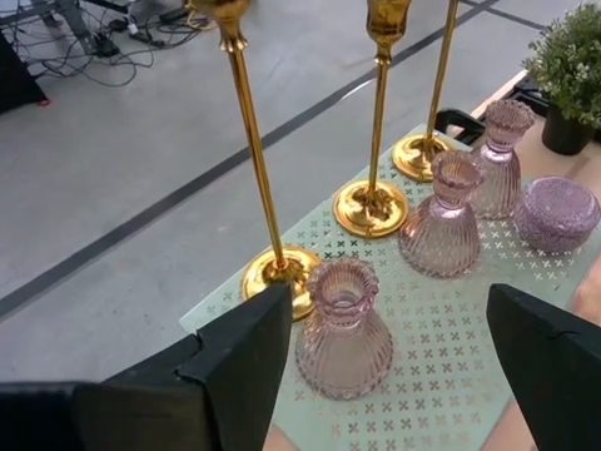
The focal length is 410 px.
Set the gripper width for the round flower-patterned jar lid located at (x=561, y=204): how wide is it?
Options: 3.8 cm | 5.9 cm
5.9 cm
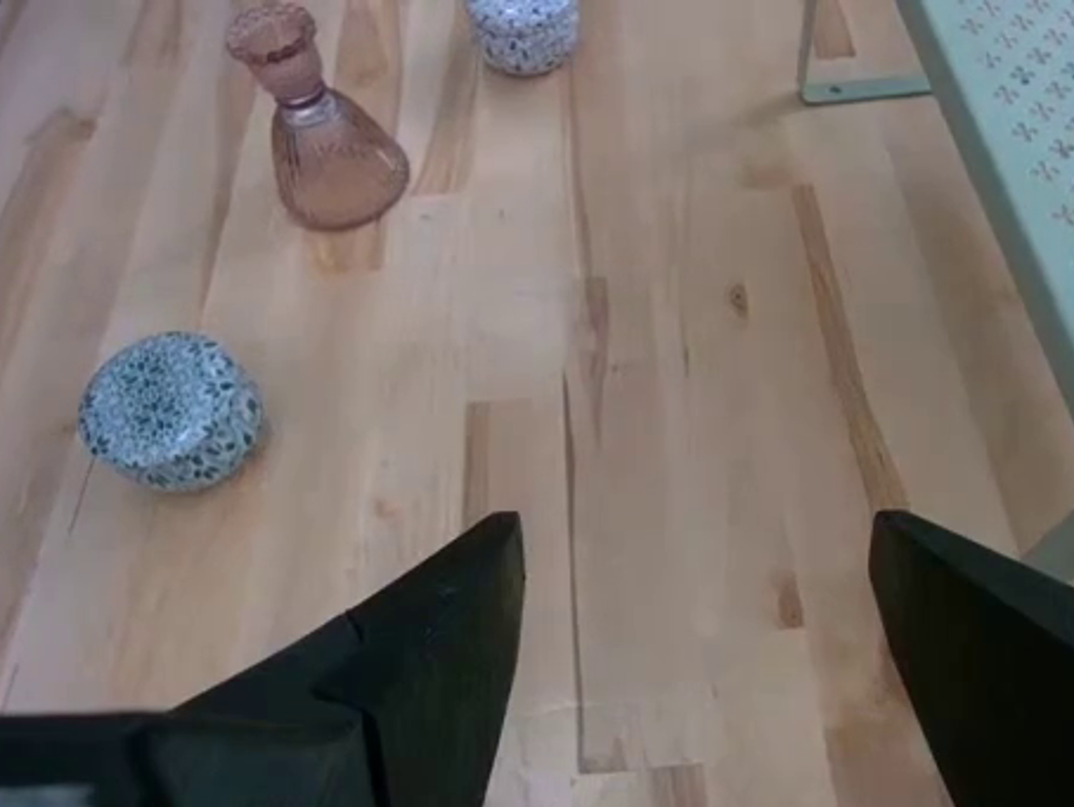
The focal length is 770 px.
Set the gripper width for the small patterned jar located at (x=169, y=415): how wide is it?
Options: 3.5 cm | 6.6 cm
6.6 cm
